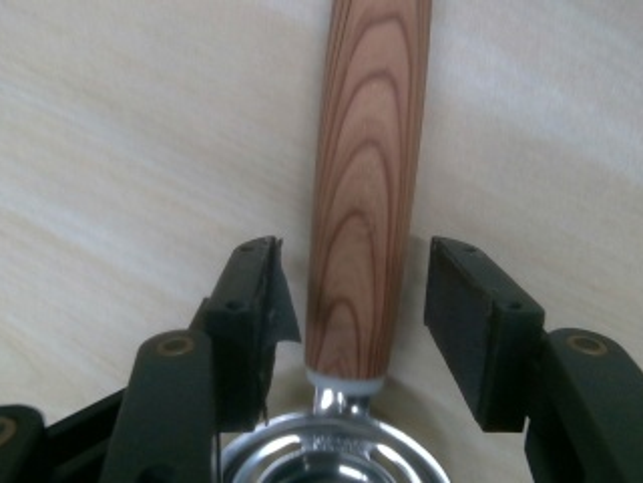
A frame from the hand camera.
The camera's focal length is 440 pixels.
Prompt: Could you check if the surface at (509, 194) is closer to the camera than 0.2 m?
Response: Yes.

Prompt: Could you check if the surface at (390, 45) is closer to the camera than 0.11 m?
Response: Yes.

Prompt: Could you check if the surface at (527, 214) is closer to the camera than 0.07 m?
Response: No.

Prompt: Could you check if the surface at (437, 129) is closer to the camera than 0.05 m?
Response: No.

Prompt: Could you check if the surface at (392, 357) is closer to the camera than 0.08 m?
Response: No.

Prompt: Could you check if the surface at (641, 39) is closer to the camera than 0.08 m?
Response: No.

